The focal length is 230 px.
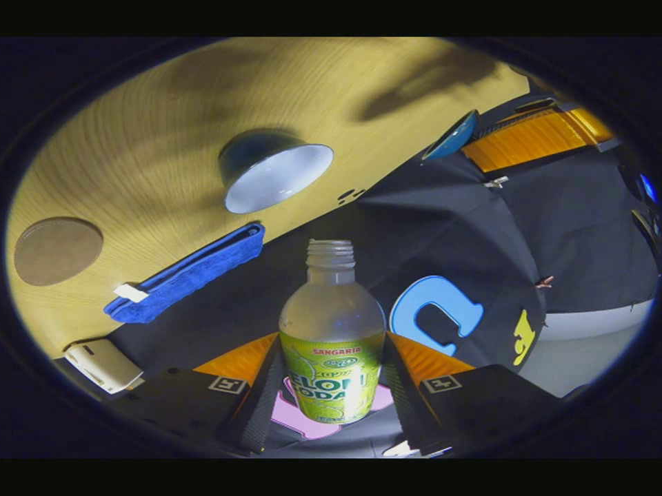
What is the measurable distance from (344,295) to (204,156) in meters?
0.141

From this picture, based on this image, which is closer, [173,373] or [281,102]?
[173,373]

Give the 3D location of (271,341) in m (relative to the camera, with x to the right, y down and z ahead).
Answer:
(-0.037, 0.066, 0.121)

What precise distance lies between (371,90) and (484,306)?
624 mm

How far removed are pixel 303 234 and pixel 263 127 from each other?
16.14 inches

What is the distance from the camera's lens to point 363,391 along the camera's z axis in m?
0.110

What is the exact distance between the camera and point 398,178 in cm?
53.7

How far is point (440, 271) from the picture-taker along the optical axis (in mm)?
517

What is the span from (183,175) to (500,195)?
2.173 ft

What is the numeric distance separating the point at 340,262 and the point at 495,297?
60.2 centimetres

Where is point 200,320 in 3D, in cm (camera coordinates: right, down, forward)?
(-28.4, 17.6, 38.8)

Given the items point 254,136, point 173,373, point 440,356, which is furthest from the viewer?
point 254,136

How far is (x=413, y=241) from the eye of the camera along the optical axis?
536 millimetres

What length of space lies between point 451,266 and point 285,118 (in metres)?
0.534

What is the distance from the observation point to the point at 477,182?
46.8 centimetres

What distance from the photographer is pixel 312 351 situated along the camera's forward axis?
101 millimetres

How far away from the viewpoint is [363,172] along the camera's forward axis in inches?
16.51

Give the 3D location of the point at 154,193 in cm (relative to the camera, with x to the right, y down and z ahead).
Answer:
(-12.9, -4.7, 11.6)

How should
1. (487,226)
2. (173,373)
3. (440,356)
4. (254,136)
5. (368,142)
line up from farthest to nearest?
1. (487,226)
2. (368,142)
3. (254,136)
4. (440,356)
5. (173,373)

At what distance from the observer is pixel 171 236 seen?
0.617 feet

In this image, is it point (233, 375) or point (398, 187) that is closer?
point (233, 375)

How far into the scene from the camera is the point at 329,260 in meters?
0.114
